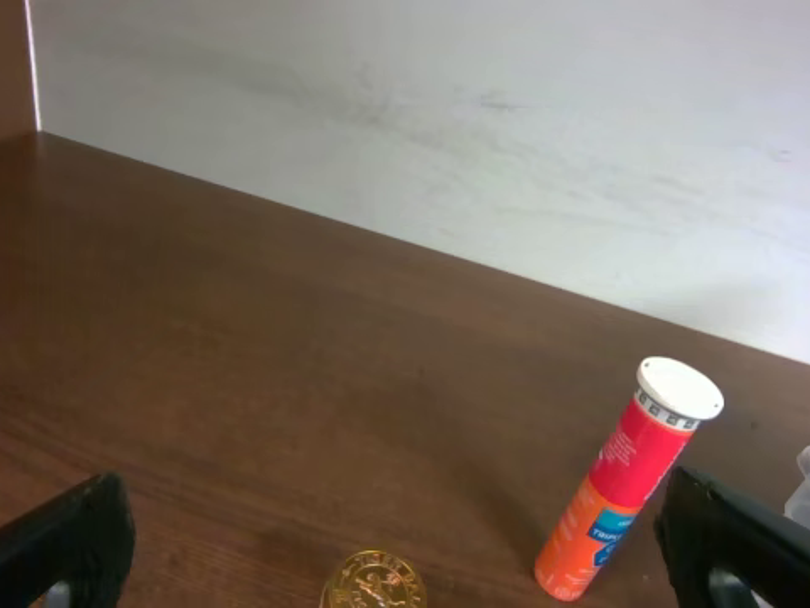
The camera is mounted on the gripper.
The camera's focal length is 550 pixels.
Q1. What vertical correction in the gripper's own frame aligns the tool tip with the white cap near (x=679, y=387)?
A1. 5.1 cm down.

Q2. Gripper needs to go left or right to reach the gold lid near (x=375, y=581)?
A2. Left.

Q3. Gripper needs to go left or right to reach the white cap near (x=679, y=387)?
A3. Right.

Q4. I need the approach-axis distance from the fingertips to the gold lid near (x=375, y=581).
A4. 10.5 cm.

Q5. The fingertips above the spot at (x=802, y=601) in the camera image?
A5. Yes.

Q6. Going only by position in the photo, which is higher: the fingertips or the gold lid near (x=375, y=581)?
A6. The fingertips.

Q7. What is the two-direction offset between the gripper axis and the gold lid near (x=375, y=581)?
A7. 1.2 cm left; 16.1 cm down.

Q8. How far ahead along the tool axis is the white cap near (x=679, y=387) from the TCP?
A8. 10.7 cm.

